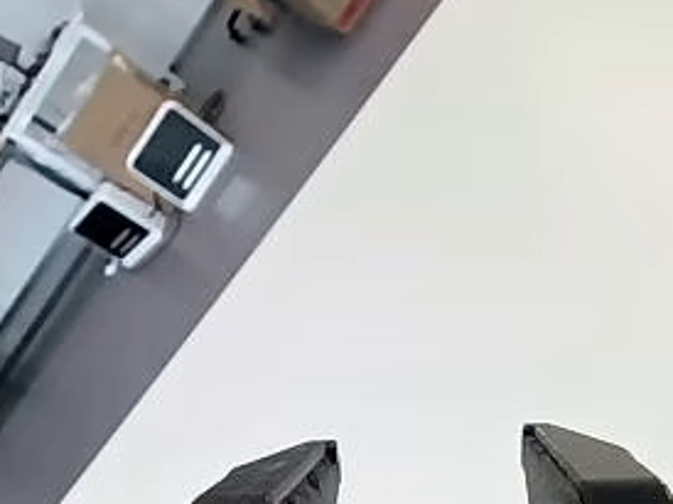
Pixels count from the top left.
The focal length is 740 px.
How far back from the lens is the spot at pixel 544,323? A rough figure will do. 29 centimetres.
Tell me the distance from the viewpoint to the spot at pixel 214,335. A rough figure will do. 53 centimetres.
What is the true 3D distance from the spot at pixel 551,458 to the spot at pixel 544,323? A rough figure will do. 21 centimetres.
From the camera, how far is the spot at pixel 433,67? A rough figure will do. 48 centimetres.
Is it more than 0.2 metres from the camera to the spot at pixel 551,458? No.
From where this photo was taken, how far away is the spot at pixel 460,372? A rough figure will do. 31 centimetres.
